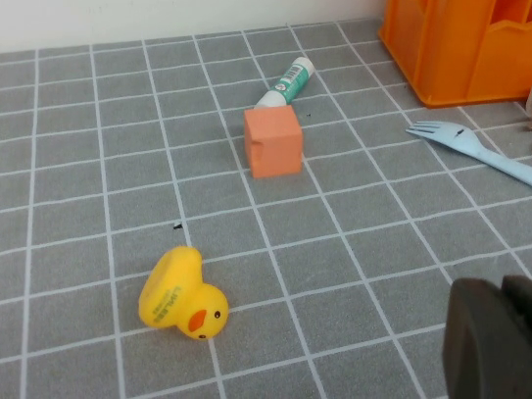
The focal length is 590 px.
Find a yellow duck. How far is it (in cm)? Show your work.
Pixel: (175, 298)
Endpoints: (147, 280), (226, 302)
Size in pixels = sqrt((226 - 147)^2 + (302 - 280)^2) = 82 px
Physical size: about 4.6 cm
Distance from the camera = focal length * physical size / size in pixels = 590 * 4.6 / 82 = 33.1 cm
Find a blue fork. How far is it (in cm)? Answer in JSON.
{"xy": [457, 136], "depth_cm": 45.3}
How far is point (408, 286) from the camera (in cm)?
35.9
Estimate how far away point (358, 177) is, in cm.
43.5
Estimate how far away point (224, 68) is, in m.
0.56
